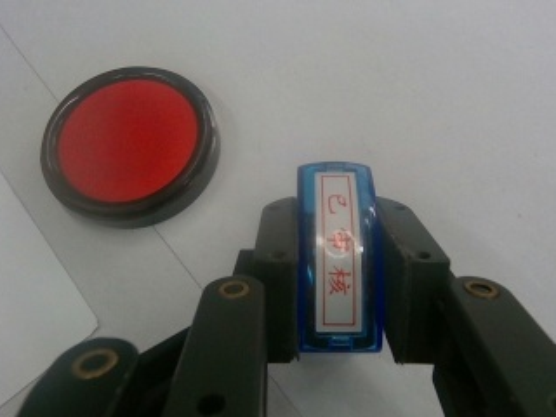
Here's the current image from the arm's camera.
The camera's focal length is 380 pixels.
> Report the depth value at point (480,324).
approx. 5.9 cm
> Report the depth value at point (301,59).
approx. 17.6 cm
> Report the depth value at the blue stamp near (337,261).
approx. 8.8 cm
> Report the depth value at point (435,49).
approx. 17.4 cm
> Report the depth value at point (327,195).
approx. 9.5 cm
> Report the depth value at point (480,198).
approx. 14.7 cm
